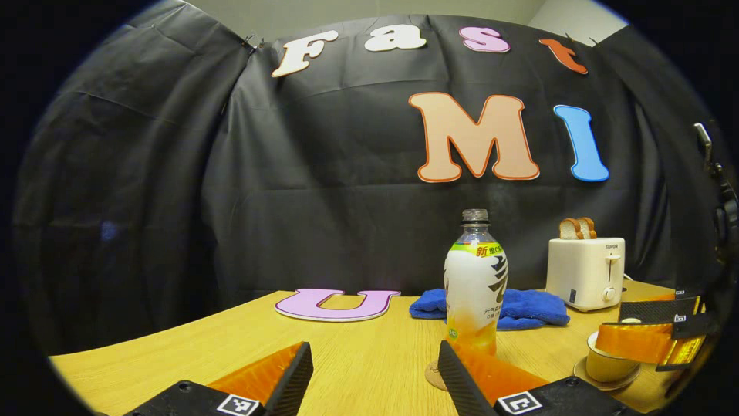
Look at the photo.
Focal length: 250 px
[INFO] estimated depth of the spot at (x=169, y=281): 22.4 in.
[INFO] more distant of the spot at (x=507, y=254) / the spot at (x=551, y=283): The spot at (x=507, y=254).
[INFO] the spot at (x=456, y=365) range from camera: 3.9 in.
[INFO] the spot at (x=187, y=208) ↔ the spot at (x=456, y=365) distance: 36.2 in.
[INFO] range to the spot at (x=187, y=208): 27.6 in.
